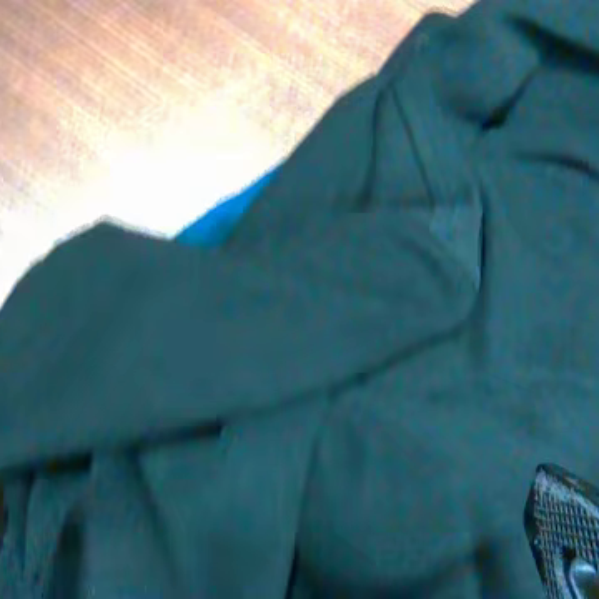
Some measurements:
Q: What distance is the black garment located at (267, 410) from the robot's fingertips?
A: From the end effector fingertips to the black garment located at (267, 410) it is 6.3 centimetres.
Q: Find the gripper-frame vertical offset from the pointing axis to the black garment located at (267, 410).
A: The gripper's vertical error to the black garment located at (267, 410), expressed in its own frame, is 2.6 centimetres down.
